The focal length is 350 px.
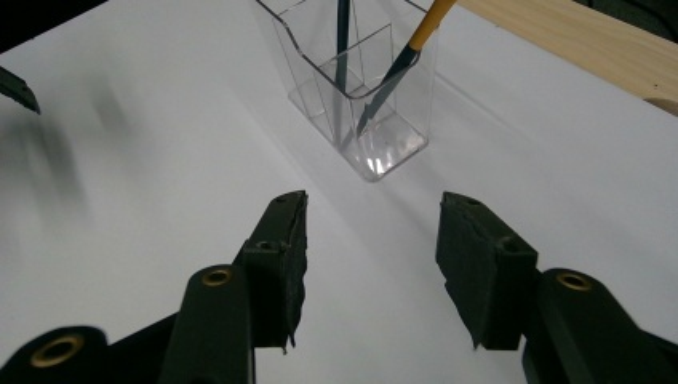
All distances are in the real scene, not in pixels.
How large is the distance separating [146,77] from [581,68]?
416 millimetres

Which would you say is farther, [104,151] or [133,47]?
[133,47]

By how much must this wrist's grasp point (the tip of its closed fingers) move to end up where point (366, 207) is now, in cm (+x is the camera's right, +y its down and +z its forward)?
(1.1, 0.4, 13.6)

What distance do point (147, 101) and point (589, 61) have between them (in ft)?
1.390

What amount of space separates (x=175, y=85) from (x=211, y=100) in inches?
2.16

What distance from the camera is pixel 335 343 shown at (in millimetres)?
208

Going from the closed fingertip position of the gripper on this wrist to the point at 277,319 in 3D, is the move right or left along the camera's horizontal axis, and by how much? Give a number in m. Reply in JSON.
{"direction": "left", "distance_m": 0.022}

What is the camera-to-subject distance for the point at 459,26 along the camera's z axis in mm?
328

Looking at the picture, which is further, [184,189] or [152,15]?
[152,15]

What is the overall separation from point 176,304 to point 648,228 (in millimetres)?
306

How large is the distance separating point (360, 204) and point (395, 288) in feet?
0.214

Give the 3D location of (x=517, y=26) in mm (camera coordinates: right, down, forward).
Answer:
(180, -167, 348)

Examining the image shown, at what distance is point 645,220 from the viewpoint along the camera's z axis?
0.695 ft

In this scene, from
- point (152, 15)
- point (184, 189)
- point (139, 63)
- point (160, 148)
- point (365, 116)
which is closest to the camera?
point (365, 116)

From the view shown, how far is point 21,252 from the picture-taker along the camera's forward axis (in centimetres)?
28.8

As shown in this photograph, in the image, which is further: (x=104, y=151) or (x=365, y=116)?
(x=104, y=151)

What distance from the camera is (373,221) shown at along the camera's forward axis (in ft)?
0.794

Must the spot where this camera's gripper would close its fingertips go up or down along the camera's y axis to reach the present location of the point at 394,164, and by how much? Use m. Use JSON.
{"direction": "up", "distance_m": 0.027}

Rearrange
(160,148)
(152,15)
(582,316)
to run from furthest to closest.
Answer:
(152,15) → (160,148) → (582,316)

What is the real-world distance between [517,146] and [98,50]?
18.51 inches

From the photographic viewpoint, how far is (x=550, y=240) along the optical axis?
21.5 centimetres

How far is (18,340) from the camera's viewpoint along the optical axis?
0.819 feet

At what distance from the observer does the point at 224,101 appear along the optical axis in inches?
13.06

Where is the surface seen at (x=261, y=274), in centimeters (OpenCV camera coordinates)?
(-1.6, 1.7, 7.1)

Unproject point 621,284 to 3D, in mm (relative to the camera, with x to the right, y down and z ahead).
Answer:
(161, 52, 197)

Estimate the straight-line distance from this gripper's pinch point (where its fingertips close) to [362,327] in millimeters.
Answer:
123

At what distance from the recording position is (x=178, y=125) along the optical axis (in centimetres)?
32.7
